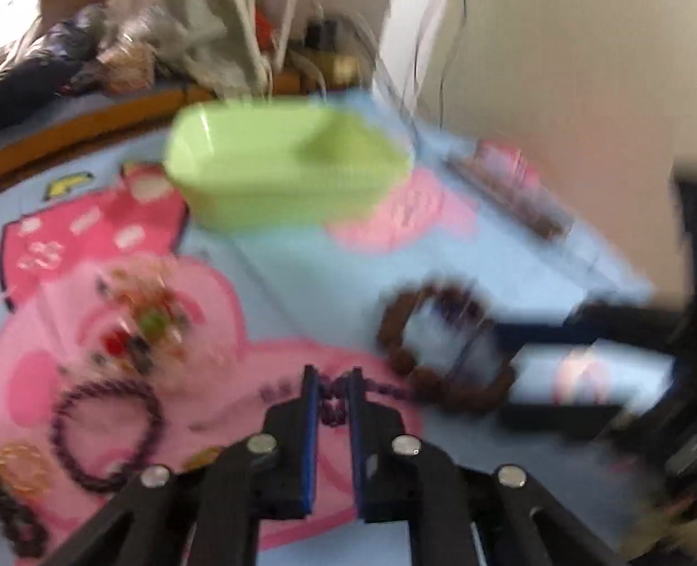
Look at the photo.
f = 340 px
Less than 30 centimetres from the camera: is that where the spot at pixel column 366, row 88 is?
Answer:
No
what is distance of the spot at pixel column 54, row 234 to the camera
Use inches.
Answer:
About 7.7 inches.
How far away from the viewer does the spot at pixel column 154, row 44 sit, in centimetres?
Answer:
It's about 35.0 centimetres away.
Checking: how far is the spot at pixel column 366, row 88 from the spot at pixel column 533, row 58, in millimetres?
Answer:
It's about 300 millimetres.
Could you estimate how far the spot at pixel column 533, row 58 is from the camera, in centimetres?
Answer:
41.7 centimetres, roughly.
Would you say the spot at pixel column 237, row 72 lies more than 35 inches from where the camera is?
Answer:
No
